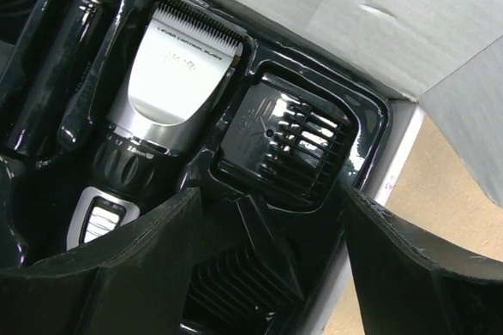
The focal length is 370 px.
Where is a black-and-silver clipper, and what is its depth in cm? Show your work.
Position in the image: (186, 52)
Edge pixels: (109, 122), (181, 155)
Size in the image = √((181 − 109)² + (155 − 122)²) = 79 px
Actual size ≈ 3.1 cm
Depth = focal length × actual size ÷ size in the image = 370 × 3.1 ÷ 79 = 14.5 cm
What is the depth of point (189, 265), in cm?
12.3
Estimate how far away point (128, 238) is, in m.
0.089
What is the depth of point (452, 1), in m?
0.116
